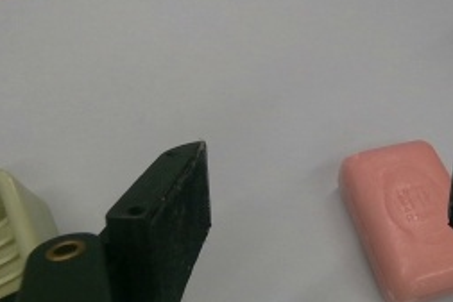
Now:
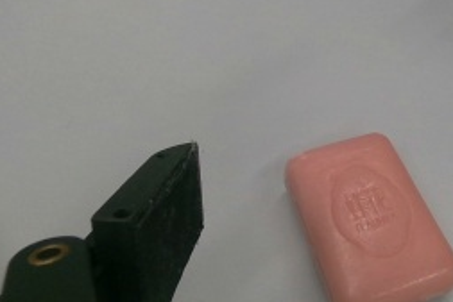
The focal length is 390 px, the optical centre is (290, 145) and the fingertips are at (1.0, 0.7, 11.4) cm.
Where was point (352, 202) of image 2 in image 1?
[402, 197]
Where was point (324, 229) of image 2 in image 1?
[379, 218]
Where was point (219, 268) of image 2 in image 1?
[278, 251]
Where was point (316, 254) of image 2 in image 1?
[370, 240]
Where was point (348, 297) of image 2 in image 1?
[401, 276]
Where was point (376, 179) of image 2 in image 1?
[423, 178]
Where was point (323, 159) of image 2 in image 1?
[375, 160]
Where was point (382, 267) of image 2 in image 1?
[430, 251]
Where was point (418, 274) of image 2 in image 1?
out of view
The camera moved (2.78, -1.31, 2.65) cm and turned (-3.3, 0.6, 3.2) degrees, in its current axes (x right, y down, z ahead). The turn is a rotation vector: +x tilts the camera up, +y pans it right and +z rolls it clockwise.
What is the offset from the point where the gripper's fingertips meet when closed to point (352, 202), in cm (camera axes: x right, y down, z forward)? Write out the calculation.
In image 1: (402, 197)
Lens distortion: small
Without the rotation = (402, 197) rotated by (3.3, -0.6, -3.2) degrees = (399, 168)
Shift in x = 399 - 352 = 47 px
Pixels from centre = 399 - 290 = 109 px
Depth = (focal length * move right - pixels from centre * move ahead) / shift = (390 * 2.78 - 109 * 2.65) / 47 = (1084.2 - 288.85) / 47 = 795.35 / 47 = 16.9 cm
Right of the camera = (x - centre x) * depth / focal length = (352 - 290) * 16.9 / 390 = 2.7 cm
Down from the camera = (y - centre y) * depth / focal length = (202 - 145) * 16.9 / 390 = 2.5 cm
From the fingertips = (right, down, depth) - fingertips = (2.7, 2.5, 16.9) - (1.0, 0.7, 11.4) = (1.7, 1.8, 5.5) cm
Between the fingers? no
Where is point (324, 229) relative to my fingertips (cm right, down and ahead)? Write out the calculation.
In image 1: (379, 218)
Lens distortion: small
Without the rotation = (379, 218) rotated by (3.3, -0.6, -3.2) degrees = (377, 190)
Shift in x = 377 - 324 = 53 px
Pixels from centre = 377 - 290 = 87 px
Depth = (focal length * move right - pixels from centre * move ahead) / shift = (390 * 2.78 - 87 * 2.65) / 53 = (1084.2 - 230.55) / 53 = 853.65 / 53 = 16.1 cm
Right of the camera = (x - centre x) * depth / focal length = (324 - 290) * 16.1 / 390 = 1.4 cm
Down from the camera = (y - centre y) * depth / focal length = (229 - 145) * 16.1 / 390 = 3.5 cm
From the fingertips = (right, down, depth) - fingertips = (1.4, 3.5, 16.1) - (1.0, 0.7, 11.4) = (0.4, 2.8, 4.7) cm
Between the fingers? no
